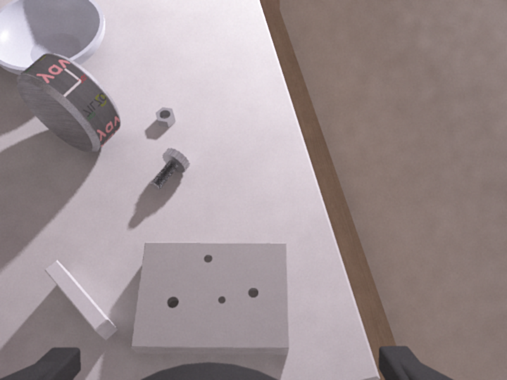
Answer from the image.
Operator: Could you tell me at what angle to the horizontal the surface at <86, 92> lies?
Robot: ~45 degrees
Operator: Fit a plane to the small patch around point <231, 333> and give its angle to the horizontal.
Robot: ~0 degrees
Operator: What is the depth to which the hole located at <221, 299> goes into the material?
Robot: ~0.4 centimetres
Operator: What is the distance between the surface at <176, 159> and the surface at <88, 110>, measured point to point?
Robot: ~7.9 centimetres
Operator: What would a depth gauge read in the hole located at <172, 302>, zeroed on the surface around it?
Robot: ~0.9 centimetres
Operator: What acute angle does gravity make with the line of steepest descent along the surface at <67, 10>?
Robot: ~46 degrees
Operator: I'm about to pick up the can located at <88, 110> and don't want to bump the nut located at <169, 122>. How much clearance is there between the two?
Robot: ~3.6 centimetres
